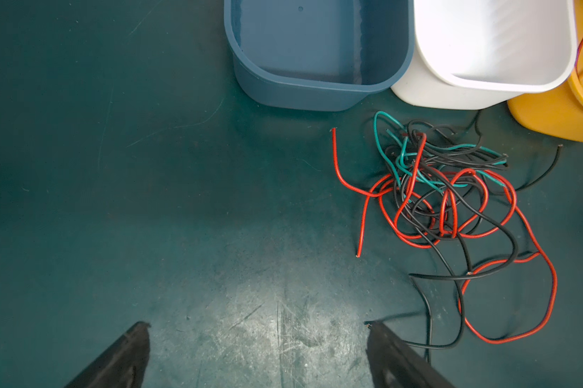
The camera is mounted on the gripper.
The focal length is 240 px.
The white plastic tub at x=495, y=50 — how far ahead of the fingertips along the approach axis?
(A) 26 cm
(B) 13 cm
(C) 105 cm
(D) 53 cm
=> (A)
The yellow plastic tub at x=537, y=109 — how far ahead of the fingertips along the approach axis?
(A) 12 cm
(B) 21 cm
=> (B)
The blue tub at x=318, y=53 — how far ahead of the fingertips along the approach axis?
(A) 106 cm
(B) 11 cm
(C) 24 cm
(D) 50 cm
=> (C)
Give the two-axis move, ignoring depth, that centers the gripper on the white plastic tub at x=495, y=50.
(A) left by 29 cm, down by 11 cm
(B) right by 29 cm, down by 11 cm
(C) right by 29 cm, up by 11 cm
(D) left by 29 cm, up by 11 cm
=> (C)
What lateral and vertical jog brings the TCP onto the line toward the yellow plastic tub at x=537, y=109?
(A) left by 31 cm, down by 6 cm
(B) right by 31 cm, down by 6 cm
(C) right by 31 cm, up by 6 cm
(D) left by 31 cm, up by 6 cm
=> (C)
